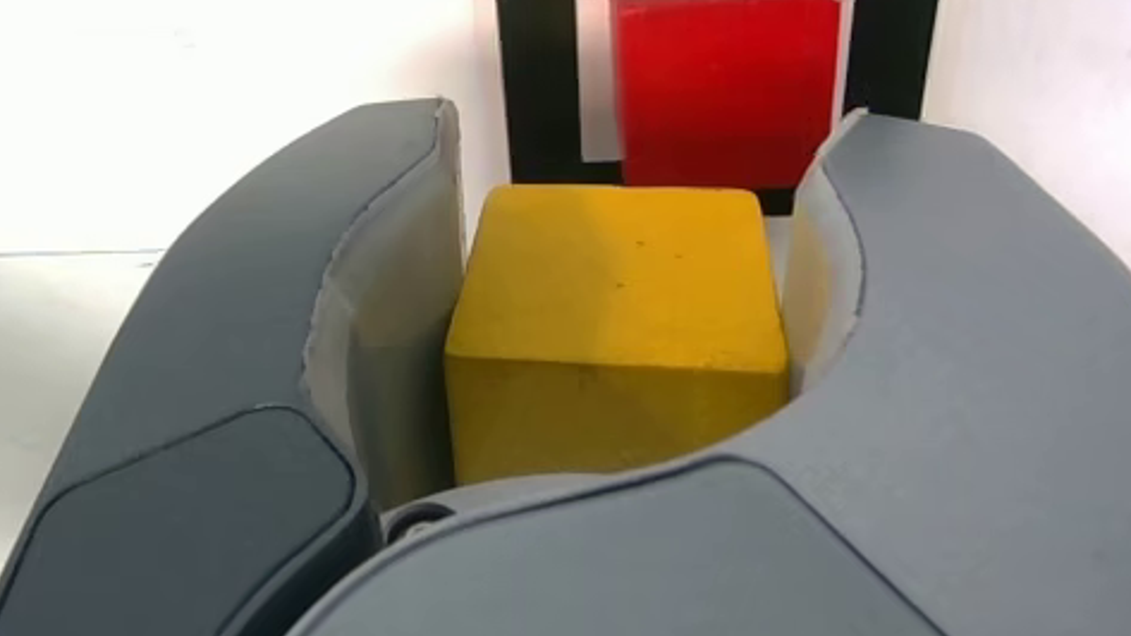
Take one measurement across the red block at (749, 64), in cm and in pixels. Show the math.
Physical size: about 4.0 cm
Edge pixels: (616, 73), (840, 59)
Size in pixels = sqrt((840 - 616)^2 + (73 - 59)^2) = 224 px
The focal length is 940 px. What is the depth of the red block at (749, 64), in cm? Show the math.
Distance = focal length * physical size / size in pixels = 940 * 4.0 / 224 = 16.8 cm
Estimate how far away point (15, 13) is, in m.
0.226
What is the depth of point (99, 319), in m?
0.273
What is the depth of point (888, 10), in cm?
20.7
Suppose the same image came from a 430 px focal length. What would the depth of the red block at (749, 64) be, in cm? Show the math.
Distance = focal length * physical size / size in pixels = 430 * 4.0 / 224 = 7.7 cm
